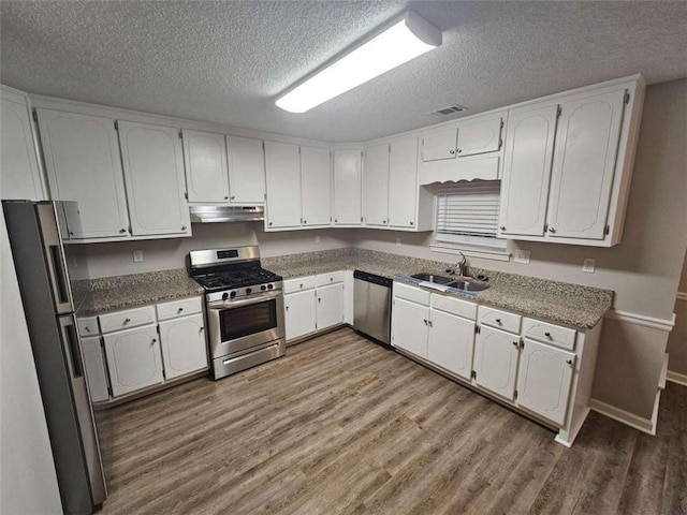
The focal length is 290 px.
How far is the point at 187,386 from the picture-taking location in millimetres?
2754

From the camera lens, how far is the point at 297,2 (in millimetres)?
1190

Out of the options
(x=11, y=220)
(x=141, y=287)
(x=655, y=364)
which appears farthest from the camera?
(x=141, y=287)

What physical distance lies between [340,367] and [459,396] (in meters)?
1.18

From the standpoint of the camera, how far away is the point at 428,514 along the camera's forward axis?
5.28ft

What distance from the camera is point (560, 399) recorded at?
2.05 meters

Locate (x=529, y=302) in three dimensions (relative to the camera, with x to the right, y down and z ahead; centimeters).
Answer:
(150, 36, 231)

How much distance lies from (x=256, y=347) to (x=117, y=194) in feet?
6.27

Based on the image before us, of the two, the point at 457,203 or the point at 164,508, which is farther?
the point at 457,203

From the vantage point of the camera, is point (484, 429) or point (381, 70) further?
point (484, 429)

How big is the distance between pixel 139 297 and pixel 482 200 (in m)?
3.42

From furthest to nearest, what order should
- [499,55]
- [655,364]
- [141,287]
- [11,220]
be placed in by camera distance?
[141,287], [655,364], [499,55], [11,220]

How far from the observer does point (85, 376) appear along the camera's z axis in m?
1.50

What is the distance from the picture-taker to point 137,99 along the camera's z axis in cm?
223

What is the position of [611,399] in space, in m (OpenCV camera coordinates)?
(2.20, 1.17, 2.35)

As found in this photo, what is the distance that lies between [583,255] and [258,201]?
125 inches

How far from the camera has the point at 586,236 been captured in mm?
2111

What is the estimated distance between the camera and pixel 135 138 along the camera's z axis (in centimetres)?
253

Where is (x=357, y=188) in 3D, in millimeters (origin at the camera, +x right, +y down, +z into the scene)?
(196, -937, 3881)

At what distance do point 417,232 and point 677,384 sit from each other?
9.37ft

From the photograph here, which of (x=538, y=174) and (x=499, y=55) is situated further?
(x=538, y=174)

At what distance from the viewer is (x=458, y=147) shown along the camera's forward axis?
2.80m

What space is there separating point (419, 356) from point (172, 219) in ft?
9.41
